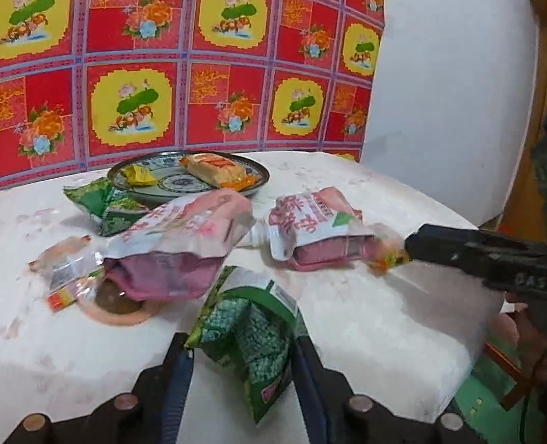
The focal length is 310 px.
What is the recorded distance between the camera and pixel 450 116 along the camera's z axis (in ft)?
2.992

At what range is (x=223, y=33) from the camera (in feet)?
1.308

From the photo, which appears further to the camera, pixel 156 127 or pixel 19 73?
pixel 156 127

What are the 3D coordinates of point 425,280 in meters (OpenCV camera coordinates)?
(0.123, 0.043, 0.225)

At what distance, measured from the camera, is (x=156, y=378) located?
0.079 meters

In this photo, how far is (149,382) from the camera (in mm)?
77

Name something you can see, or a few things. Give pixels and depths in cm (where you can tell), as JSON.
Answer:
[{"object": "green snack bag", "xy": [248, 338], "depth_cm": 10.9}, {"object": "pink bag", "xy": [176, 251]}, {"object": "brown snack", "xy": [118, 305], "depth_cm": 14.7}]

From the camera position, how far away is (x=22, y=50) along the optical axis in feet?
0.798

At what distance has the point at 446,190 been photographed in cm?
113.3

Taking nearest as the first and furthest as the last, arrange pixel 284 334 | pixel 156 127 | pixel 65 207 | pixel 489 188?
pixel 284 334
pixel 65 207
pixel 156 127
pixel 489 188

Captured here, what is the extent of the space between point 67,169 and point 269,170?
277 mm

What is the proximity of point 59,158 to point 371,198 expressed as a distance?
402 millimetres

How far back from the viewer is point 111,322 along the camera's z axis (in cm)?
14.1

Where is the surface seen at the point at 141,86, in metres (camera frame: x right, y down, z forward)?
(-0.171, -0.190, 0.369)

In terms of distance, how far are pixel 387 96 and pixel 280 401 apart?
72.6 centimetres

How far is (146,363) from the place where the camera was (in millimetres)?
124

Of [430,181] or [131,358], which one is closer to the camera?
[131,358]

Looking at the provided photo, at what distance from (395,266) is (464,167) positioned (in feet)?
4.028
